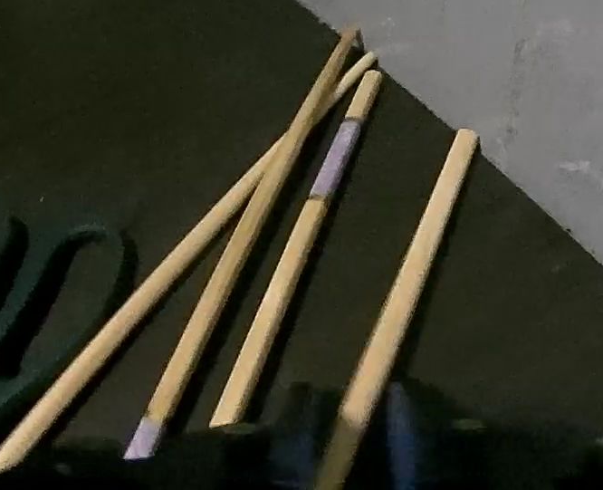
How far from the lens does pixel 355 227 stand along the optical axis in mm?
211

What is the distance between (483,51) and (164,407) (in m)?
0.14

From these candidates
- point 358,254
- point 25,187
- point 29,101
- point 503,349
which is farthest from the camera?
point 29,101

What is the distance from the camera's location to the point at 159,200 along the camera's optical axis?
23.2cm

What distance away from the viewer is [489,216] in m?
0.21

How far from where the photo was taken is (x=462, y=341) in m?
0.18

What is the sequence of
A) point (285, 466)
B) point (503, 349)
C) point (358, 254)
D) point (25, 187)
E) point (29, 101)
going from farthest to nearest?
point (29, 101) → point (25, 187) → point (358, 254) → point (503, 349) → point (285, 466)

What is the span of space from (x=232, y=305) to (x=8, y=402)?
0.240ft

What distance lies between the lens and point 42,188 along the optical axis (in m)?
0.25

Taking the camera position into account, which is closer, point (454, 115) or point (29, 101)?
point (454, 115)

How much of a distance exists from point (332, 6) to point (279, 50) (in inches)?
1.16

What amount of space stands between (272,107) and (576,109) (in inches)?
4.63

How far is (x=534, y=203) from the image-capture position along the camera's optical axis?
0.21m

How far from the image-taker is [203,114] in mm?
256

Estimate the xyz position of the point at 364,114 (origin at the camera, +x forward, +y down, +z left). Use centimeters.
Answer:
(23.9, -4.7, -2.2)

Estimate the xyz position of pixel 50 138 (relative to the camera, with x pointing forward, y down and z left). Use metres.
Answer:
(0.264, -0.044, 0.105)

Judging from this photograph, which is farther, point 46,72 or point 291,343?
point 46,72

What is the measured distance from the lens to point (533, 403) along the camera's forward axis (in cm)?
16.7

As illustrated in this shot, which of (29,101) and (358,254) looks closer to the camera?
(358,254)

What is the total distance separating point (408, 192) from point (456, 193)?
16 millimetres

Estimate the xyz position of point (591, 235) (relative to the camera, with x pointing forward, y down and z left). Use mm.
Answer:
(189, -3, -87)

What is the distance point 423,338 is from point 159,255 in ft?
0.29

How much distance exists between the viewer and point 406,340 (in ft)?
0.60
